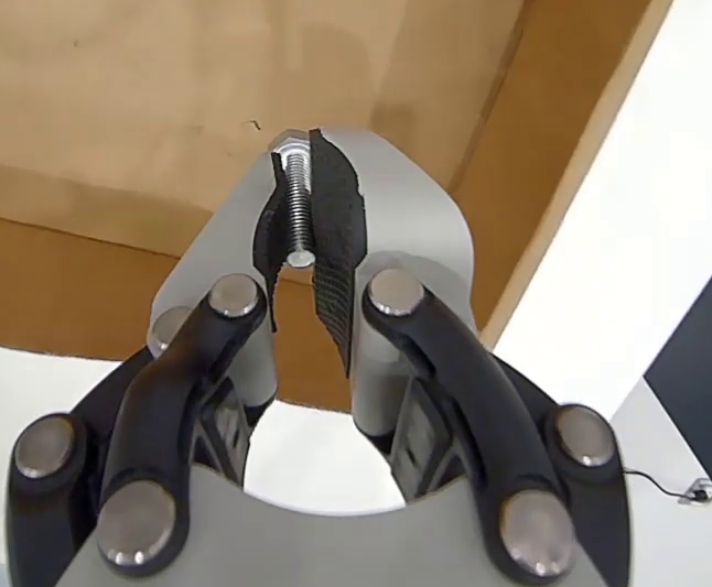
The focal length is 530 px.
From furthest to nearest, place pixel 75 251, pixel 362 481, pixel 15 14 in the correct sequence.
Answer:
pixel 362 481
pixel 75 251
pixel 15 14

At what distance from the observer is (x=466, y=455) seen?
0.242 ft

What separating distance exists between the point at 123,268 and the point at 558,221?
16.4 cm

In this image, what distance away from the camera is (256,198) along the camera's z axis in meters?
0.110

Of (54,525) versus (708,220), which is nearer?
(54,525)

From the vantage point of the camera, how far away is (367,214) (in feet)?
0.327

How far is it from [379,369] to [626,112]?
17.1 centimetres

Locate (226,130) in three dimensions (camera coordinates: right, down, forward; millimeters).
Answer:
(-52, -61, 195)

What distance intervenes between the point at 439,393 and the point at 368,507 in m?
0.296

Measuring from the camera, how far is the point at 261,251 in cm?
10.3

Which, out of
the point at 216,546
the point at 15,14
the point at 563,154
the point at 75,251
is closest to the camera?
the point at 216,546

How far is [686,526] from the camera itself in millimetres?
1716

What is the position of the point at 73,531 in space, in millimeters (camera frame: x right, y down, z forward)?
(-34, 28, 69)

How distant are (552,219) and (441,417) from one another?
0.296 feet

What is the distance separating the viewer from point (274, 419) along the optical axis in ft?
0.984

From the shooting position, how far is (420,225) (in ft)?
0.327

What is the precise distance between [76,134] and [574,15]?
183 mm

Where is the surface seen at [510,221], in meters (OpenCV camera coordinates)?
(0.047, -0.022, 0.167)

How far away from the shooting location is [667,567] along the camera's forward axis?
73.49 inches

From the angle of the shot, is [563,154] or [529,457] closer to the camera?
[529,457]

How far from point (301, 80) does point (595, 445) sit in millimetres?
155

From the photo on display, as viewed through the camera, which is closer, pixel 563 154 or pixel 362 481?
pixel 563 154

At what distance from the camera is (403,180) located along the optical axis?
0.342 ft
